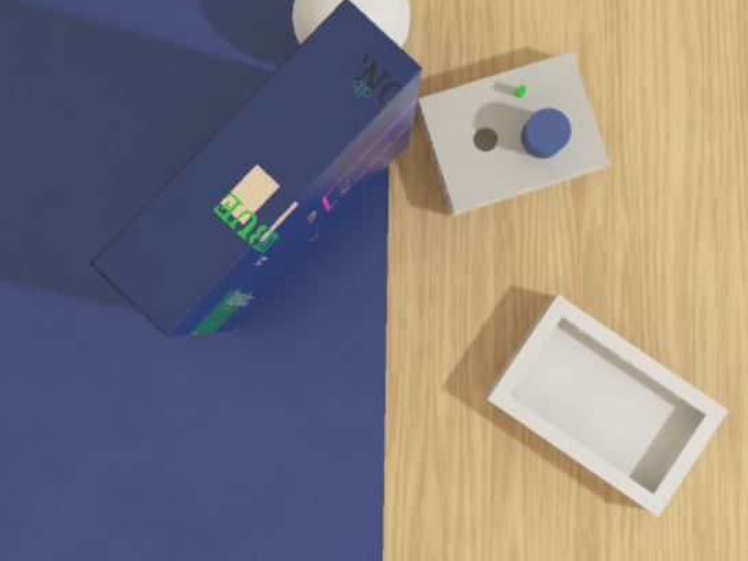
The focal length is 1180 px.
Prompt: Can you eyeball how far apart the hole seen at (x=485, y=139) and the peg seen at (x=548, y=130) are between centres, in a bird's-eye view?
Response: Approx. 2.8 centimeters.

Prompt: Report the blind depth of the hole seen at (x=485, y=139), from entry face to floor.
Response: Approx. 1.2 centimeters.

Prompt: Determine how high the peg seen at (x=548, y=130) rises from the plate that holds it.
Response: Approx. 2.1 centimeters.

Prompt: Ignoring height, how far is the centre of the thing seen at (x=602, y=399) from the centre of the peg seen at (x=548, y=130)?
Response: Approx. 13.3 centimeters.

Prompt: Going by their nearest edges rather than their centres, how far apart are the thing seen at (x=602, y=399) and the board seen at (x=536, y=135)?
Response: Approx. 5.3 centimeters.

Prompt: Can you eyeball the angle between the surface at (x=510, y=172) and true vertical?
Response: Approx. 90°.

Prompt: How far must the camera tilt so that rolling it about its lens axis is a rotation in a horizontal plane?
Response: Approx. 2°.

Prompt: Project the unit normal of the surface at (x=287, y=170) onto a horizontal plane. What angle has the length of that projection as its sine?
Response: Approx. 0°.

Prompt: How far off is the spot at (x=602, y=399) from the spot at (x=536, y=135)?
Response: Approx. 13.4 centimeters.

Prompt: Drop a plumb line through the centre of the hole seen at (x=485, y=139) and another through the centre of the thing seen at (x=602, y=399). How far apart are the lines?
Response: Approx. 14.1 centimeters.

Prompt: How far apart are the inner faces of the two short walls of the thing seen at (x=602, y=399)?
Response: Approx. 8.3 centimeters.

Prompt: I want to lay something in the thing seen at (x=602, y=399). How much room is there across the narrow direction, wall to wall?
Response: Approx. 4.6 centimeters.

